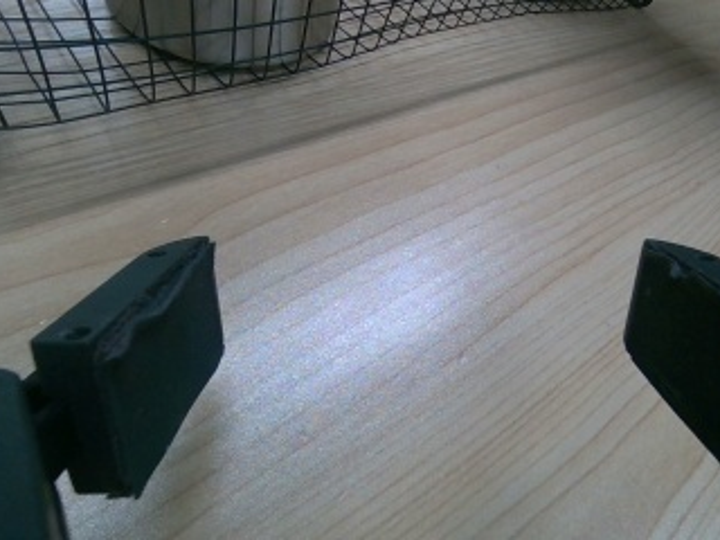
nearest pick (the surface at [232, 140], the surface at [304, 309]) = The surface at [304, 309]
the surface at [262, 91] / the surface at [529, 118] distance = 11 cm
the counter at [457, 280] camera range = 15 cm
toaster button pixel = No toaster button in view
